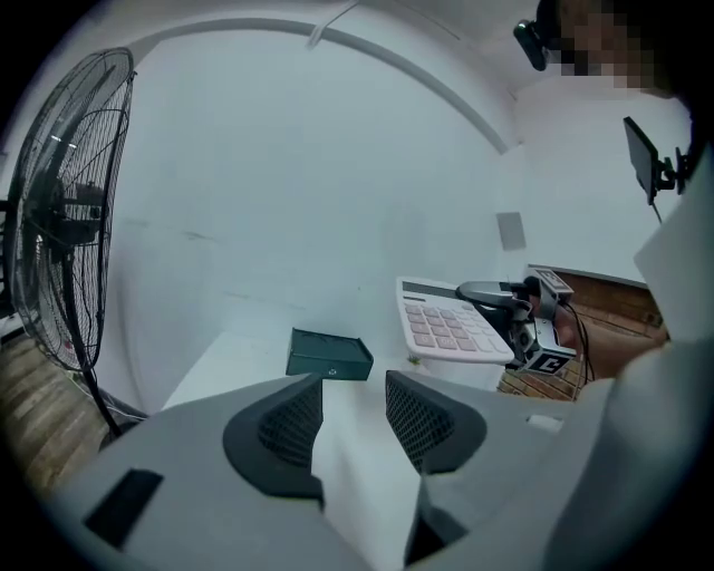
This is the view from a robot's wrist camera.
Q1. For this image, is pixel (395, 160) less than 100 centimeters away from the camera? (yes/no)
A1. yes

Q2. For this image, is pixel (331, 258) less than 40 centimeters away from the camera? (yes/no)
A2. no

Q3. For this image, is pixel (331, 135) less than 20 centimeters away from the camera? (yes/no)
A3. no

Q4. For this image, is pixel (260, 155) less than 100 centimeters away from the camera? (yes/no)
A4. yes

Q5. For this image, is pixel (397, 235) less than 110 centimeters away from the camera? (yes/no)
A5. yes

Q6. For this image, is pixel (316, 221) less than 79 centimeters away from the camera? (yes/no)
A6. yes

